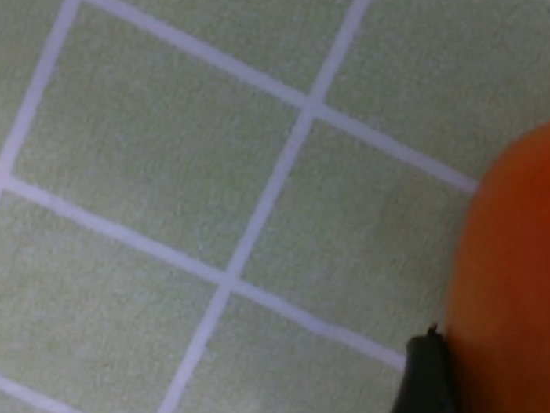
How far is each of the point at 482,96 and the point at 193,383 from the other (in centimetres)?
7.9

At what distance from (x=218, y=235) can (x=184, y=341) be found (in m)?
0.023

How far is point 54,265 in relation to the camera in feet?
0.467

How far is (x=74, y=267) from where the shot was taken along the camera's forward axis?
14.2 centimetres

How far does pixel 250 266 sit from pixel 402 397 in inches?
2.09

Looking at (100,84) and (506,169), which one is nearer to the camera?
(506,169)

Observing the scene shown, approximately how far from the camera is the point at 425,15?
127mm

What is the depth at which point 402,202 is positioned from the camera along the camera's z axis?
0.134 m

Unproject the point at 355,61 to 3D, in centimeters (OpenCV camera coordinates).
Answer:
(1.5, -2.7, 13.0)

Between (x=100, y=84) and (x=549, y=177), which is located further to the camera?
(x=100, y=84)

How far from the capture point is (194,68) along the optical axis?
13.3 centimetres

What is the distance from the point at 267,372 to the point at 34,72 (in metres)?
0.071

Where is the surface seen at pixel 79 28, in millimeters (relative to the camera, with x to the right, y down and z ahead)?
(-34, -32, 134)

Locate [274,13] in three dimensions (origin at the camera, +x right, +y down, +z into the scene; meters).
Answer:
(0.000, -0.035, 0.130)

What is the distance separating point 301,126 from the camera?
0.133 m

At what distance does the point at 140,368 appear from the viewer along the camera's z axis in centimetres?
14.5

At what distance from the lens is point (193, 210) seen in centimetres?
13.8

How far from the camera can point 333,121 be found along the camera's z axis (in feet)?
0.433

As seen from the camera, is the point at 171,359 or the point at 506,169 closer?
the point at 506,169

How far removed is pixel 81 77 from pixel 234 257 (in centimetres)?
4.3

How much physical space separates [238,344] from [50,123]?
54mm
